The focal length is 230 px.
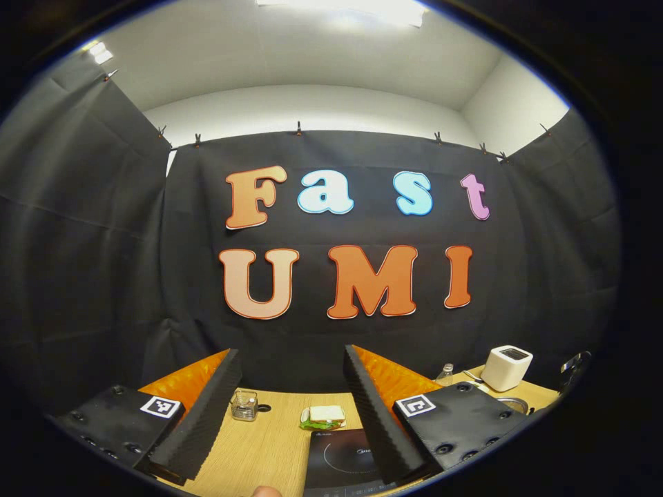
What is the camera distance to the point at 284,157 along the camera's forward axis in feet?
2.807

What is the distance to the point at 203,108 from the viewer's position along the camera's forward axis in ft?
4.329

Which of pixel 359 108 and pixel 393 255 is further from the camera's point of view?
pixel 359 108

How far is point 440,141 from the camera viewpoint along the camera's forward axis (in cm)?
95.6

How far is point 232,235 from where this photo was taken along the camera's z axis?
2.535 ft

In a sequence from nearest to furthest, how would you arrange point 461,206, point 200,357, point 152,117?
point 200,357 < point 461,206 < point 152,117

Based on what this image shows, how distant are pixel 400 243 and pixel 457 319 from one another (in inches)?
18.31

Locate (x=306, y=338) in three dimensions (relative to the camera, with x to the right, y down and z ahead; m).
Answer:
(-0.079, 0.368, 0.731)

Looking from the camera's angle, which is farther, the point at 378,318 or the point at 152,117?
the point at 152,117

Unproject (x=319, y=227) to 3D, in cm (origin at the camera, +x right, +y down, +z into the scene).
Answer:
(-4.3, -8.7, 80.4)

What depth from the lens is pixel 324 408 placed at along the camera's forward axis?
520mm

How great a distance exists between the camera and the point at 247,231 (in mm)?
780

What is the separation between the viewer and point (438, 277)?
81.8 cm

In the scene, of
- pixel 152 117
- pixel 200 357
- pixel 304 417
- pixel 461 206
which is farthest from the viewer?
pixel 152 117

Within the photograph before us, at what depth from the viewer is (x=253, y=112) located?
4.499 ft

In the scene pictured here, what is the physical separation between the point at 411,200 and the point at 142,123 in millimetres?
1130

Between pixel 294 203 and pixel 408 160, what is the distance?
0.575 metres

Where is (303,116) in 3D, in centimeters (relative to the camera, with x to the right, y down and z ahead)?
(-15.7, -116.1, 141.7)

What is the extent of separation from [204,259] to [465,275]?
3.563ft

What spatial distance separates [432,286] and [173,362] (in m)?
1.080

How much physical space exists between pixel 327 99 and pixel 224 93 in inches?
38.16

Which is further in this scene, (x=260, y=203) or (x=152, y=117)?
(x=152, y=117)

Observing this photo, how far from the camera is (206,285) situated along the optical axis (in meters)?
0.739
